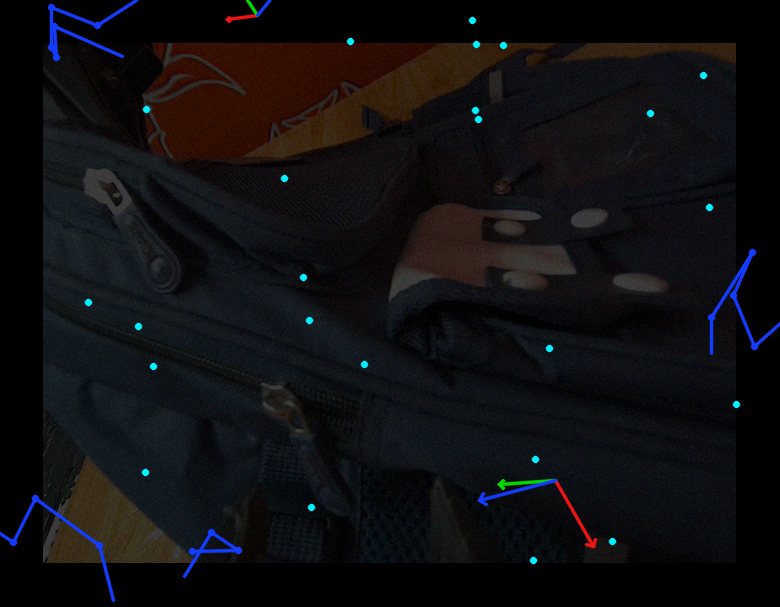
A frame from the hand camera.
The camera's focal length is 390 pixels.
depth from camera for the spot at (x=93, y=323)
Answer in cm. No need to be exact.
13 centimeters.
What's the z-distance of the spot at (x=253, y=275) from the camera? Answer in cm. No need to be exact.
12 centimeters.
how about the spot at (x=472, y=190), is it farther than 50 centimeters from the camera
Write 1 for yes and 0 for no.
0
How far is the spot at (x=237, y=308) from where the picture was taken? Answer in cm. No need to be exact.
12 centimeters.
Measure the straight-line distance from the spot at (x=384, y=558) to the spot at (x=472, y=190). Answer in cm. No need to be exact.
21 centimeters.
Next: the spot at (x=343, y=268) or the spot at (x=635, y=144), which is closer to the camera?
The spot at (x=343, y=268).
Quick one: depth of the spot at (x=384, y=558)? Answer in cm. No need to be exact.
13 centimeters.
